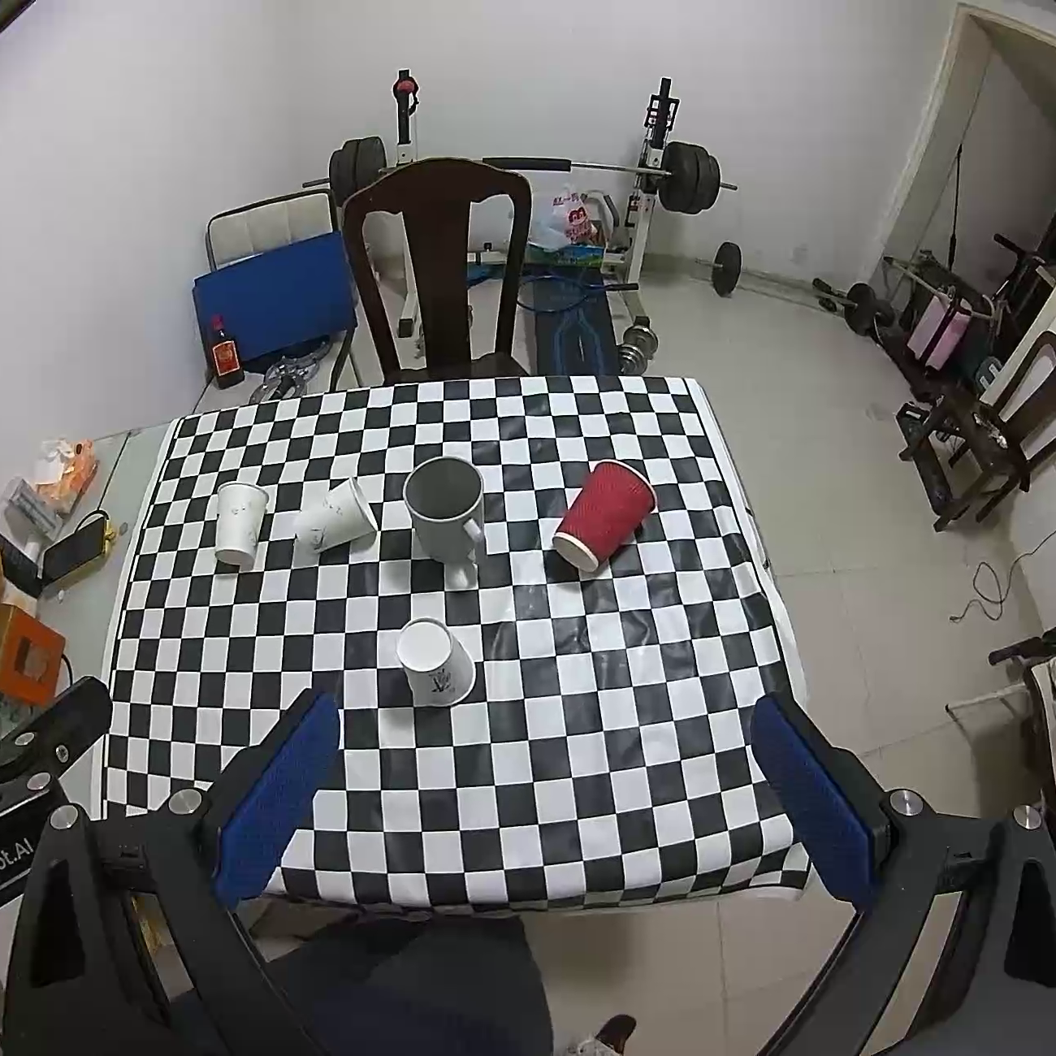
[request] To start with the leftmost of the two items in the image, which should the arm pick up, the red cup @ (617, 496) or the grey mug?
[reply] The grey mug
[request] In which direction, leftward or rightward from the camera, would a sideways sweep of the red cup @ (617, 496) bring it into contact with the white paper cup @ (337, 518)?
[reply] Leftward
